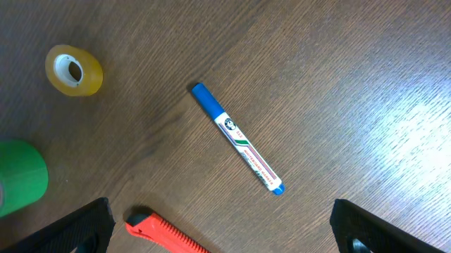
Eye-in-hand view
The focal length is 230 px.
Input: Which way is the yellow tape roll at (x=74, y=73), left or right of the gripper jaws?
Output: left
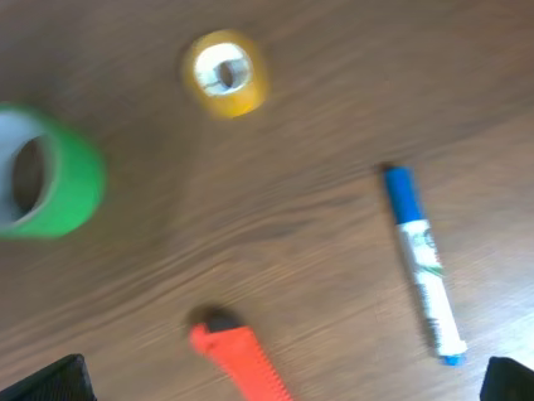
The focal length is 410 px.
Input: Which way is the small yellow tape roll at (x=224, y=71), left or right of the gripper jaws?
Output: left
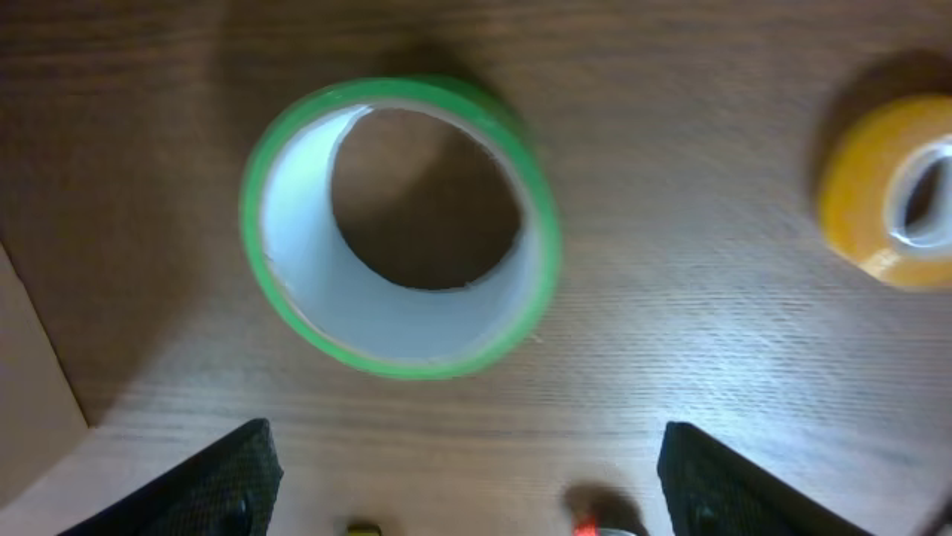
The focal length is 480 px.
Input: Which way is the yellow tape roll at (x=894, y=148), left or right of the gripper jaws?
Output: right
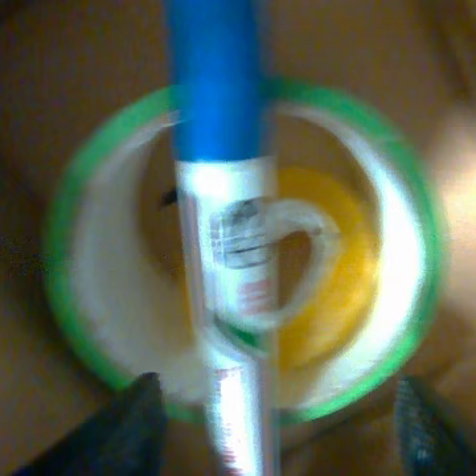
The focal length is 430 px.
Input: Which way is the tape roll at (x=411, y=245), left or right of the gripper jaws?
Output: right
